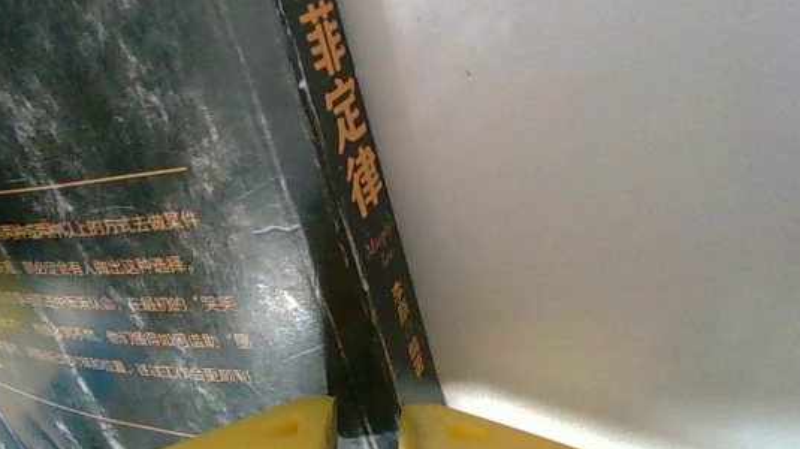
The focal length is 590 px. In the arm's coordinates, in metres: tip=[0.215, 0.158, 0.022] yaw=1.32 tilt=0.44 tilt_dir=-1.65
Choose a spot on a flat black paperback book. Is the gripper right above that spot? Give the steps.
Flat black paperback book: pixel (340, 154)
Going straight down, the gripper lands at: (374, 424)
Gap right in the picture ≈ -0.006 m
Gap up in the picture ≈ 0.046 m
Picture right, in the arm's axes = (cos(yaw), sin(yaw)) = (cos(1.32), sin(1.32)) = (0.248, 0.969)
Picture up, in the arm's axes = (-sin(yaw), cos(yaw)) = (-0.969, 0.248)
Move = gap right × picture right + gap up × picture up = -0.006 × (0.248, 0.969) + 0.046 × (-0.969, 0.248) = (-0.046, 0.006) m
New position = tip + move = (0.215, 0.158) + (-0.046, 0.006) = (0.169, 0.164) m
Distance to move = √((-0.046)² + 0.006²) = 0.046 m
Lined up (within 0.02 m)? 0.046 ≥ 0.02, so no
